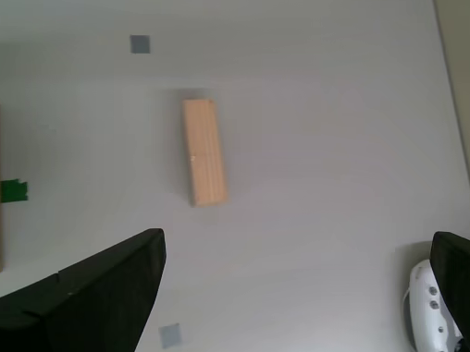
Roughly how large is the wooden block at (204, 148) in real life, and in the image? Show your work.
Physical size: about 12.6 cm
Edge pixels: (198, 99), (211, 205)
Size in the image = sqrt((211 - 198)^2 + (205 - 99)^2) = 107 px
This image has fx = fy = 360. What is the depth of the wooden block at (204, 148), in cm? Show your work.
Depth = focal length * physical size / size in the image = 360 * 12.6 / 107 = 42.4 cm
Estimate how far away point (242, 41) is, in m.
0.516
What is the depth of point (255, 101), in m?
0.510
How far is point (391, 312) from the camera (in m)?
0.525
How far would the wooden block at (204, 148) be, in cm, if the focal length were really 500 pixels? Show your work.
Depth = focal length * physical size / size in the image = 500 * 12.6 / 107 = 58.9 cm
